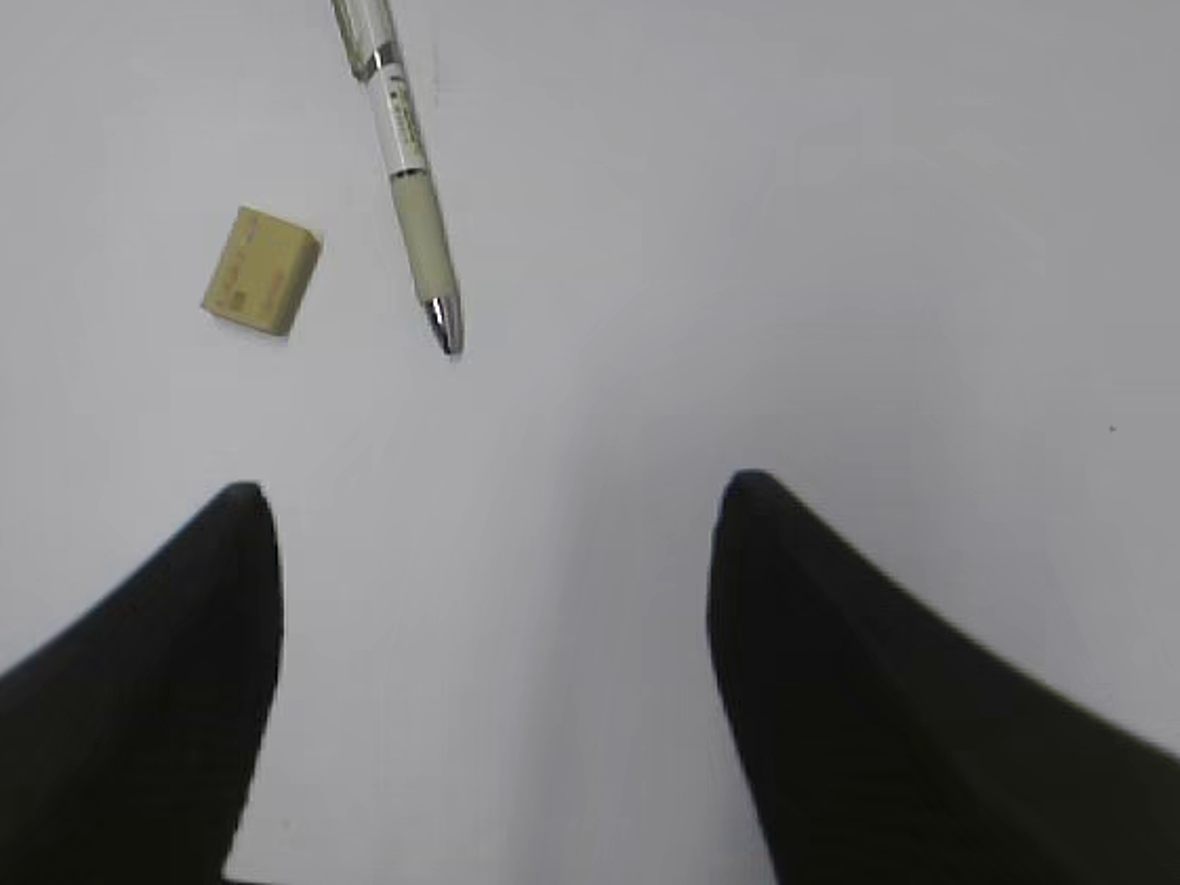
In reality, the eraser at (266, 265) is 2.4 cm wide.
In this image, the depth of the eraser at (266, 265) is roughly 28.9 cm.
